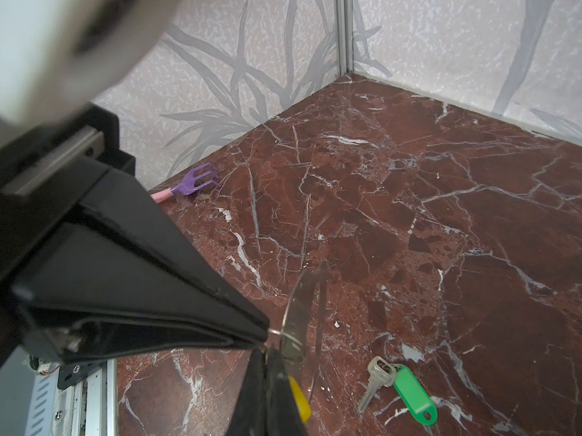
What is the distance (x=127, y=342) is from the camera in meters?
0.090

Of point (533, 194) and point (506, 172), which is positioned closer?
point (533, 194)

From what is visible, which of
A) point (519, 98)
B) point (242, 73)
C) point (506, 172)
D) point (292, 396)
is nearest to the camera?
point (292, 396)

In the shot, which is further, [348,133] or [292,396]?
[348,133]

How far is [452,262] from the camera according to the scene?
0.327m

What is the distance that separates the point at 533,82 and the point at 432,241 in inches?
12.27

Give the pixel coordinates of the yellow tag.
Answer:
[301,402]

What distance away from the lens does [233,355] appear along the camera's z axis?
0.304m

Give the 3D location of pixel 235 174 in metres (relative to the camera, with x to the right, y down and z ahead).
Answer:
(-0.124, -0.090, 0.533)

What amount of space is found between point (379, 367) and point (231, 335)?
0.768ft

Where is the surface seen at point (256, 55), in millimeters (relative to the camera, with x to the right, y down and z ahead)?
(-87, -376, 603)

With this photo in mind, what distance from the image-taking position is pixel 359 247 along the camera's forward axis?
363mm

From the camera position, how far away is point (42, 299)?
0.167 ft

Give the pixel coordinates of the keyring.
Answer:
(416, 395)

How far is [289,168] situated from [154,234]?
17.42 inches

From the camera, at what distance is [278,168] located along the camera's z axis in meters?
0.512

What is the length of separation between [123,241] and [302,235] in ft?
1.087

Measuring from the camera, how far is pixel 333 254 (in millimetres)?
364

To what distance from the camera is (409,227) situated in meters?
0.367
